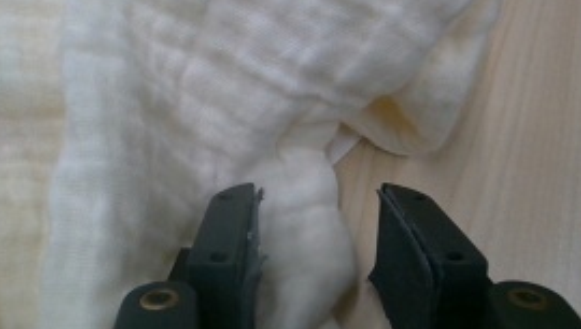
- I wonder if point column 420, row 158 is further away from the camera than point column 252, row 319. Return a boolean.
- true
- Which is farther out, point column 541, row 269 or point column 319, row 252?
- Point column 541, row 269 sits farther back.
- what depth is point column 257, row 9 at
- 0.119 m or so.
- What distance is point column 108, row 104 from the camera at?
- Looks like 0.098 m.
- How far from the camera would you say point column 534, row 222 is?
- Maybe 0.123 m.
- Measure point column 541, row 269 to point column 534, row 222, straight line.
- Roughly 0.013 m in a straight line.
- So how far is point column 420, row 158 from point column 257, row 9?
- roughly 0.056 m
